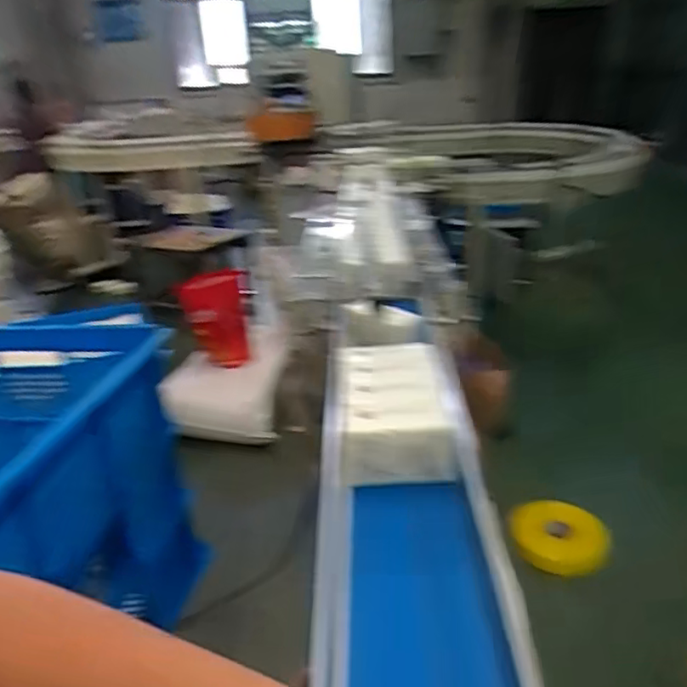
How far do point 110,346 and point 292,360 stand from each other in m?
1.873

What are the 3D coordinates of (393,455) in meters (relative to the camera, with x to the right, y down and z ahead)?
(0.065, 0.147, 0.794)

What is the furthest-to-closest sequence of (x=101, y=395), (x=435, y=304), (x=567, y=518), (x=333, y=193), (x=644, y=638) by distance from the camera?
(x=333, y=193) → (x=567, y=518) → (x=644, y=638) → (x=435, y=304) → (x=101, y=395)

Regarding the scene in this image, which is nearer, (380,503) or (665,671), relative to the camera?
(380,503)

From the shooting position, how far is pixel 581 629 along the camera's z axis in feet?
5.544

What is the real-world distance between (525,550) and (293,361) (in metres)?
1.364

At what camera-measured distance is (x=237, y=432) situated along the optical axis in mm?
2719

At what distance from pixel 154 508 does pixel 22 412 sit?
1.058ft

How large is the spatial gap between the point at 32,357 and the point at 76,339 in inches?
3.95

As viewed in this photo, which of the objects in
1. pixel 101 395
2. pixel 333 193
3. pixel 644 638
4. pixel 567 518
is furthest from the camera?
pixel 333 193

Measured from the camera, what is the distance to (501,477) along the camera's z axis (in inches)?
90.91

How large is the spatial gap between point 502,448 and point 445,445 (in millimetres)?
1697

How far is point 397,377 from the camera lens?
0.897 m

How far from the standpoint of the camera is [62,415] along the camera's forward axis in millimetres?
1185

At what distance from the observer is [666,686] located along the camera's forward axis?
5.006ft

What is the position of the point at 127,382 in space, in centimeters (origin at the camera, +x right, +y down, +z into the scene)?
(-40.6, 7.3, 113.6)

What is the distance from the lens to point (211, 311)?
2.771 meters

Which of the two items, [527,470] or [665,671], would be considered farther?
[527,470]

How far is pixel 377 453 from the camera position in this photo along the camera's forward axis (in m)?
0.798

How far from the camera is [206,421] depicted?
2.695 m

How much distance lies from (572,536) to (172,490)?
137.2cm

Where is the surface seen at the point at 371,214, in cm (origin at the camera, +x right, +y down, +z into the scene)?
(9.8, -45.5, 213.3)

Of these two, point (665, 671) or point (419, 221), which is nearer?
point (665, 671)
